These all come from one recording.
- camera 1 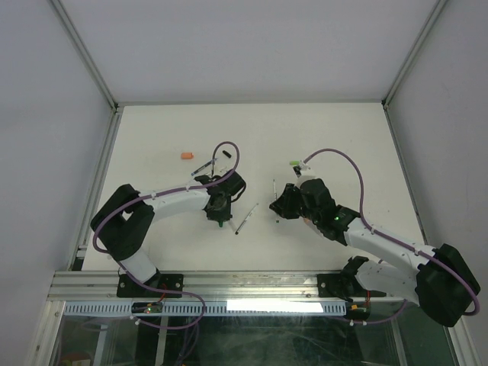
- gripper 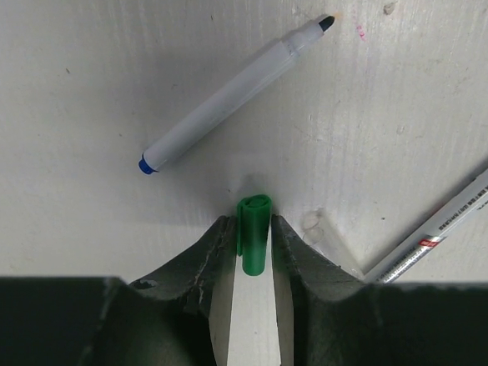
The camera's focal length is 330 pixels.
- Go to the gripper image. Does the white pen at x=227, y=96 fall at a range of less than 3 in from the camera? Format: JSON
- {"value": false}
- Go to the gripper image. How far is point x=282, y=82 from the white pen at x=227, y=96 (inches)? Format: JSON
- {"value_in": 0.8}
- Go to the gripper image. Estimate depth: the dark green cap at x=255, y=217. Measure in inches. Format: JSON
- {"value_in": 5.3}
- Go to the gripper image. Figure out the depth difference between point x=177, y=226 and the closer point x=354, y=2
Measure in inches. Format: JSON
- {"value_in": 2.0}
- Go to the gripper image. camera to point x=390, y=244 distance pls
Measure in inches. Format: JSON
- {"value_in": 6.1}
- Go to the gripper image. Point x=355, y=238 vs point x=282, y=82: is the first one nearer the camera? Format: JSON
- {"value": false}
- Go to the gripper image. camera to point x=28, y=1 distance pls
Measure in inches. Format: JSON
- {"value_in": 4.2}
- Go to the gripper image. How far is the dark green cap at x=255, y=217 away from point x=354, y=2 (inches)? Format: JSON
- {"value_in": 3.3}
